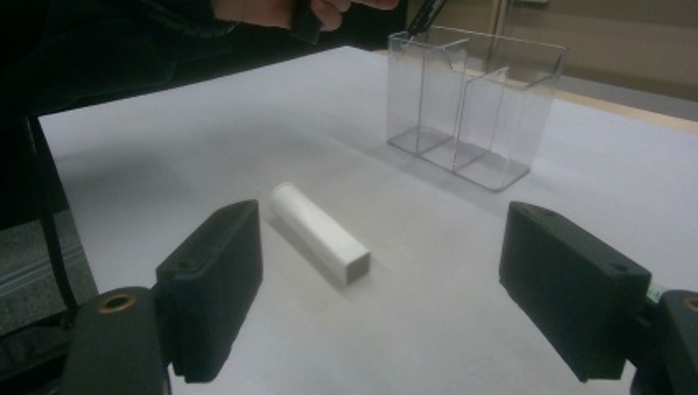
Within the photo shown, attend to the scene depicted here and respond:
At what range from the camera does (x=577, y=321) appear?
0.237 ft

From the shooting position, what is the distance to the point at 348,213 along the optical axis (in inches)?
10.73

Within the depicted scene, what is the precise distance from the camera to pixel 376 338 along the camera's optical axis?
0.187 metres

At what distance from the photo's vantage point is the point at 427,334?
7.36 inches

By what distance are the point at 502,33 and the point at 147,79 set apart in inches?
69.51

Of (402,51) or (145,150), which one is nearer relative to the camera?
(402,51)

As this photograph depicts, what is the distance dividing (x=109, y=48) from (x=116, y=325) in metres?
0.285

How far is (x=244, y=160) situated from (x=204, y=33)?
4.44 inches

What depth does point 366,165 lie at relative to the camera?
329mm

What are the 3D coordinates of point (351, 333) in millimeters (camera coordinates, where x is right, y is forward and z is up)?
(2, 190, -72)

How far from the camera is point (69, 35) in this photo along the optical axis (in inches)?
10.07

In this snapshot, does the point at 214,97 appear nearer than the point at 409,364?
No

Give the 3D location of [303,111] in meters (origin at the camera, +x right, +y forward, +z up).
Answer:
(-0.054, 0.435, 0.105)

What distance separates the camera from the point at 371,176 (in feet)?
1.026

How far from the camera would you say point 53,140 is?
1.279ft

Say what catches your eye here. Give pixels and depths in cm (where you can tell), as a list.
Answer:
- clear organizer (473, 102)
- white stick (320, 231): 22.5 cm

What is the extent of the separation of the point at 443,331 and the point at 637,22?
1.708m

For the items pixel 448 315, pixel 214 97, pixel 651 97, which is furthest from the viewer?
pixel 651 97
